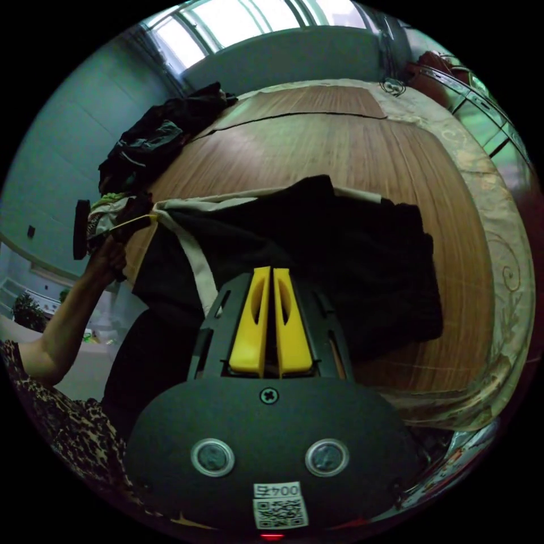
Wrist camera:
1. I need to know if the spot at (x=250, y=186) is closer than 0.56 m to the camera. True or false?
True.
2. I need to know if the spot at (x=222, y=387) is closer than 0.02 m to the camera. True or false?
False.
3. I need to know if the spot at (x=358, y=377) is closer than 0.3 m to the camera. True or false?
True.
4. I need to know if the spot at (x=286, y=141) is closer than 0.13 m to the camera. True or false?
False.
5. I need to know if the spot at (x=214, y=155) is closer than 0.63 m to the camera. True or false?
True.
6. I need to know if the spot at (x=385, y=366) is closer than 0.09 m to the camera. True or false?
False.
